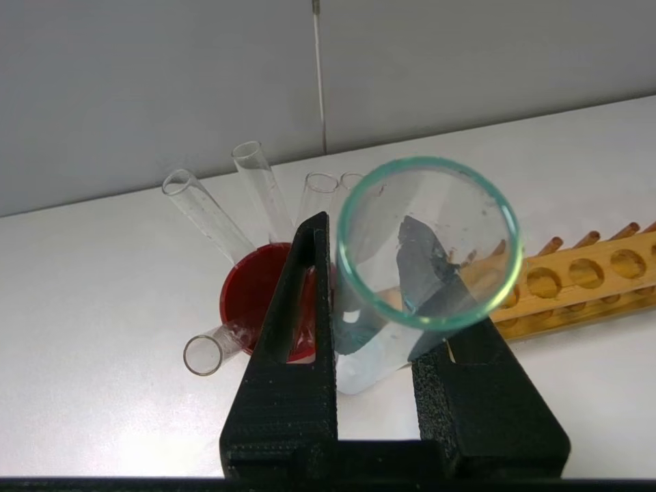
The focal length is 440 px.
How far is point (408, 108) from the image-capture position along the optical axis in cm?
42.0

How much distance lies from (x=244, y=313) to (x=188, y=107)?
0.182 meters

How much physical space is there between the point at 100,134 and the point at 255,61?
0.488ft

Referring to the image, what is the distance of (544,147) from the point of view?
44.0 centimetres

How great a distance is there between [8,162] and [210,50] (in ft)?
0.688

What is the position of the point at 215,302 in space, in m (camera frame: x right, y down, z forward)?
(-0.098, 0.049, 0.383)

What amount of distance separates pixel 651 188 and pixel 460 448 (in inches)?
18.06

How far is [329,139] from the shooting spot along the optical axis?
43.5cm

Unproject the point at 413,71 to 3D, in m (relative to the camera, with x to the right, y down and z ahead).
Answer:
(0.074, -0.151, 0.380)

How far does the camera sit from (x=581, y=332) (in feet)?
1.178

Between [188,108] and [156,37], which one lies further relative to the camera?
[188,108]

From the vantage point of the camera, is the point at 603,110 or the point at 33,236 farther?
the point at 603,110

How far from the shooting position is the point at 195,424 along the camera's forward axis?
339 millimetres

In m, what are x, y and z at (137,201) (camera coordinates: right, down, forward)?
(-0.190, -0.044, 0.435)

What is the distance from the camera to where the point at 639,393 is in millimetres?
336

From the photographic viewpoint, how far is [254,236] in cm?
40.9

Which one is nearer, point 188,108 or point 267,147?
point 188,108

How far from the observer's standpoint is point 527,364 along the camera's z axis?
34.8cm

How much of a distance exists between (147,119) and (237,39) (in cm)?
10.8

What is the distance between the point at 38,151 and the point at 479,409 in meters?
0.420

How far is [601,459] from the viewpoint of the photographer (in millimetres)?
317

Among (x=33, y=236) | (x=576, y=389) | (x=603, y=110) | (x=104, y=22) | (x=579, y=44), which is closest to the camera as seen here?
(x=104, y=22)

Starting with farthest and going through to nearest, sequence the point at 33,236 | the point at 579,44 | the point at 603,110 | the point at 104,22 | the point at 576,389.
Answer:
1. the point at 603,110
2. the point at 33,236
3. the point at 579,44
4. the point at 576,389
5. the point at 104,22
